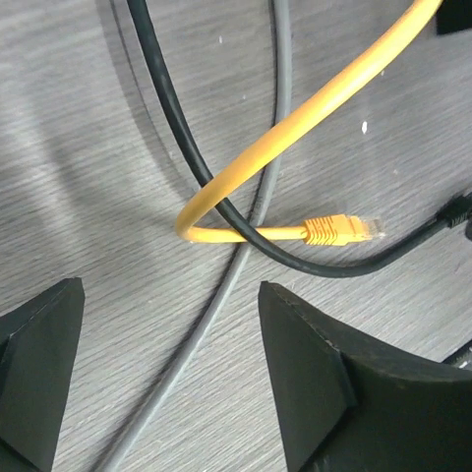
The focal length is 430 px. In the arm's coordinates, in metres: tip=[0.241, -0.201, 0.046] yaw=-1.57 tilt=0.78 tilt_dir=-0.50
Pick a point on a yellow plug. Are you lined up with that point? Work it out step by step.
Yellow plug: pixel (337, 230)
Going straight down, the gripper lands at: (131, 263)
Error right in the picture: about 0.098 m
Error up in the picture: about 0.010 m
Picture right, in the arm's axes = (cos(yaw), sin(yaw)) = (cos(-1.57), sin(-1.57)) = (0.001, -1.000)
Picture up, in the arm's axes = (-sin(yaw), cos(yaw)) = (1.000, 0.001)
Move = error right * picture right + error up * picture up = 0.098 * (0.001, -1.000) + 0.010 * (1.000, 0.001) = (0.010, -0.098) m
New position = tip + move = (0.241, -0.201) + (0.010, -0.098) = (0.251, -0.299) m
Distance to move = sqrt(0.010^2 + (-0.098)^2) = 0.099 m
Lined up (within 0.02 m)? 0.099 >= 0.02, so no
